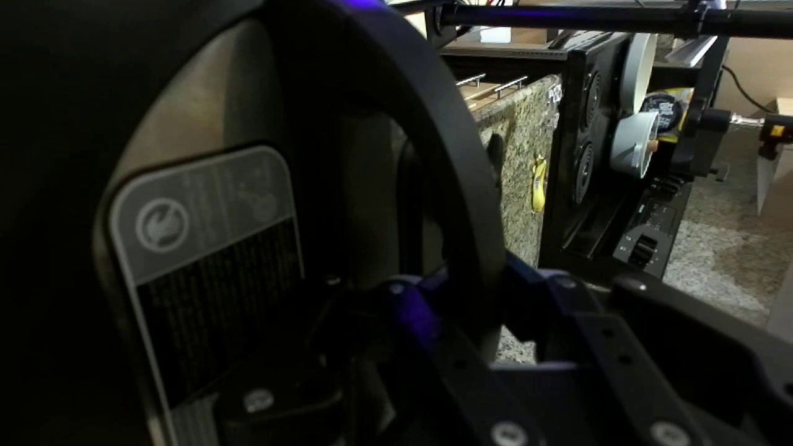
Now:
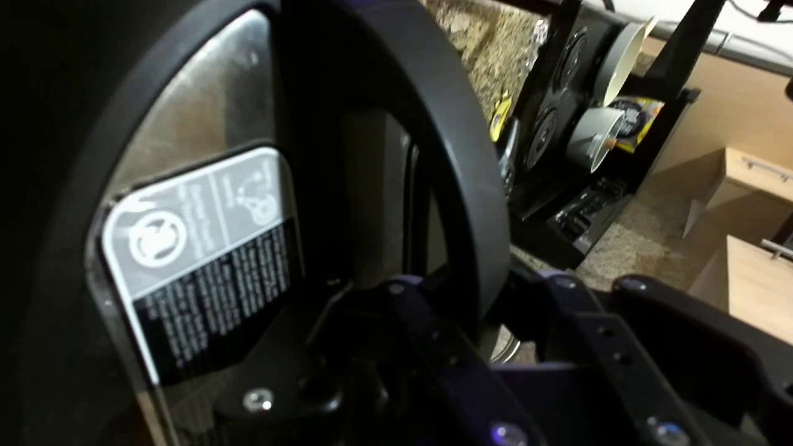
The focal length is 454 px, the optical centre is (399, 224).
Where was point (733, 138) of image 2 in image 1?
[782, 87]
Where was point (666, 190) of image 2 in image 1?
[726, 158]
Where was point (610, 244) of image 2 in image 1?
[683, 248]
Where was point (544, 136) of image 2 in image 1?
[586, 170]
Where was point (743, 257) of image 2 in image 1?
out of view
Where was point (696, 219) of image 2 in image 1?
[767, 191]
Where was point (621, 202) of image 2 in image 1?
[682, 194]
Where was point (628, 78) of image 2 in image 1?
[652, 76]
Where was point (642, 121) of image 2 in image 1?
[678, 111]
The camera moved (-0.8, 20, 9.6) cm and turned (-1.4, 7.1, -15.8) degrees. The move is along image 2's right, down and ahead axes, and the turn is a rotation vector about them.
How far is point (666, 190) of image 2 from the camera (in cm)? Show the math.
In image 1: (726, 158)
Lens distortion: small
With the camera's turn undone = (726, 158) rotated by (1.4, -7.1, 15.8) degrees = (655, 230)
Parallax in y = 230 − 190 = 40 px
Pixels from centre = 230 − 224 = 6 px
Depth = (focal length × move down − pixels from centre × move ahead) ÷ parallax = (454 × 20 − 6 × 9.6) ÷ 40 = (9080 − 57.6) ÷ 40 = 9022.4 ÷ 40 = 225.6 cm
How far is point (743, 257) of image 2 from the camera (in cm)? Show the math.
In image 1: out of view, so can't triangulate
Estimated depth ≈ 91.8 cm
